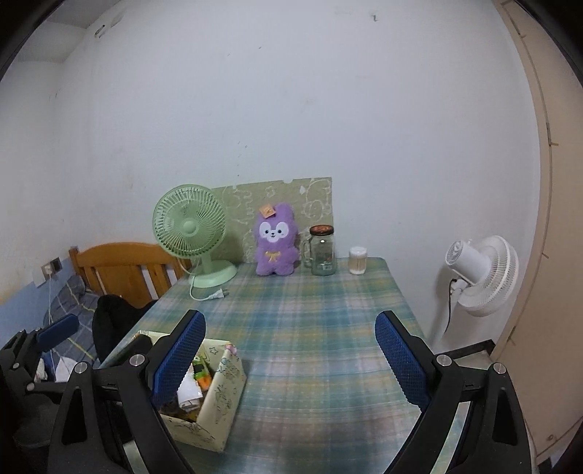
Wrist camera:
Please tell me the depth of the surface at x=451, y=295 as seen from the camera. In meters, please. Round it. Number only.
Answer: 0.62
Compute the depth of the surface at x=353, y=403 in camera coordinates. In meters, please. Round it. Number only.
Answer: 0.28
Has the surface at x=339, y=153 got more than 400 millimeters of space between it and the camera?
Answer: Yes
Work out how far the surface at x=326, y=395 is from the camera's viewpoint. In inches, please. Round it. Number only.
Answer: 12
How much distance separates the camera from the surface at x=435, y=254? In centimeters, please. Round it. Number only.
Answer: 73
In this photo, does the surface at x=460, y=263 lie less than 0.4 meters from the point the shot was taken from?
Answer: No
